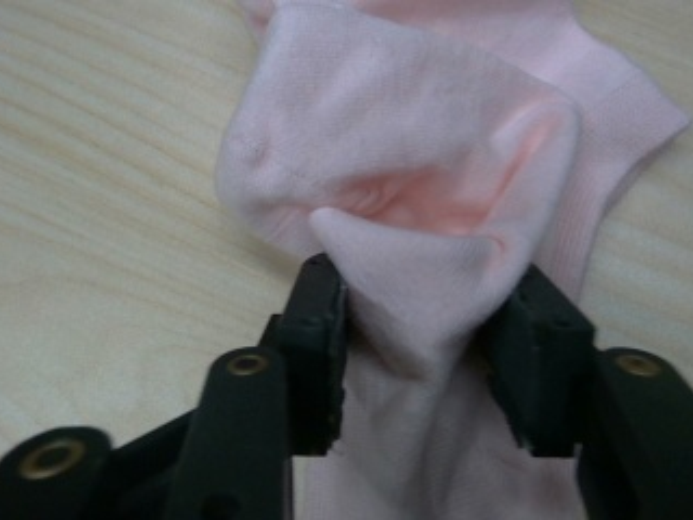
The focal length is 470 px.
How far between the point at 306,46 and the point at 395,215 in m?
0.04

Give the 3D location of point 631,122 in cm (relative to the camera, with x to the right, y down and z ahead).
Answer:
(7.4, -3.6, 11.8)

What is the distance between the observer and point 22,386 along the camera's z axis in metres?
0.13

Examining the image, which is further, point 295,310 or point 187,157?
point 187,157

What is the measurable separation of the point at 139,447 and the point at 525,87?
0.305 ft

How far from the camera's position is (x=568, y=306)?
7.4 cm

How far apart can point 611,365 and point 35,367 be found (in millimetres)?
137

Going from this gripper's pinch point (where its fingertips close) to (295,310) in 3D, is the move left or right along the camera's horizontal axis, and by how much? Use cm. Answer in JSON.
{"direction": "left", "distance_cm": 2.4}

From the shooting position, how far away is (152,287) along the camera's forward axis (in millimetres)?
130

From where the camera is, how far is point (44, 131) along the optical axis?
0.14 m

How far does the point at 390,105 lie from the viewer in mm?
96

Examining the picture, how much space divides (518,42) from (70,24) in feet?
0.45

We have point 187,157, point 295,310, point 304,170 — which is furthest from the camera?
point 187,157

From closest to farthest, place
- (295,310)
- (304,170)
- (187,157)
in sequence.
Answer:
1. (295,310)
2. (304,170)
3. (187,157)

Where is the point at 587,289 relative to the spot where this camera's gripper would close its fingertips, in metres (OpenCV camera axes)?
(0.044, 0.001, 0.001)

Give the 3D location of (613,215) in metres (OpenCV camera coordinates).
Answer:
(0.069, -0.011, 0.116)

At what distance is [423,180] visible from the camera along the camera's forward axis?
0.320ft

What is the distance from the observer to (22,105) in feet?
0.49

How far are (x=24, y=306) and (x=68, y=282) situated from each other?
0.044 ft

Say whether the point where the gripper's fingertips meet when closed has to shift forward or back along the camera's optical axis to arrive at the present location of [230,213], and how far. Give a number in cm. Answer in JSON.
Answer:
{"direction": "forward", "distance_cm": 1.8}

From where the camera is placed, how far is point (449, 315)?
0.09 meters

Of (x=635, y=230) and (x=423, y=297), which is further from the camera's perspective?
(x=635, y=230)

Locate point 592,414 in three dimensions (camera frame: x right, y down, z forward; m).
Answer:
(0.035, 0.022, 0.066)

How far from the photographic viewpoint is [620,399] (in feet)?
0.19

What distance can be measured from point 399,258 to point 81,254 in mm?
95

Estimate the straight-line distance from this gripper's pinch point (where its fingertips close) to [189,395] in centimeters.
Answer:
6.3

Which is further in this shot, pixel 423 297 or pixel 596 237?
pixel 596 237
